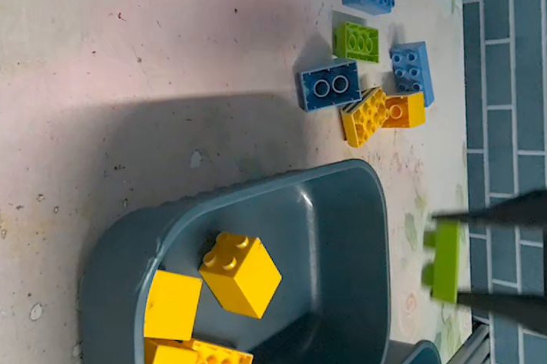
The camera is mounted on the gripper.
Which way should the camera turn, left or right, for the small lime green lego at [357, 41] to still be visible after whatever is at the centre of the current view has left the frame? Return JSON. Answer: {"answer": "right"}
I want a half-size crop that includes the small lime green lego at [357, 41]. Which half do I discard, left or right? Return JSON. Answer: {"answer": "left"}
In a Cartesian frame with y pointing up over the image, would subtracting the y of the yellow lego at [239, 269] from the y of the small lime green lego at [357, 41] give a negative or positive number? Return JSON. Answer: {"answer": "positive"}
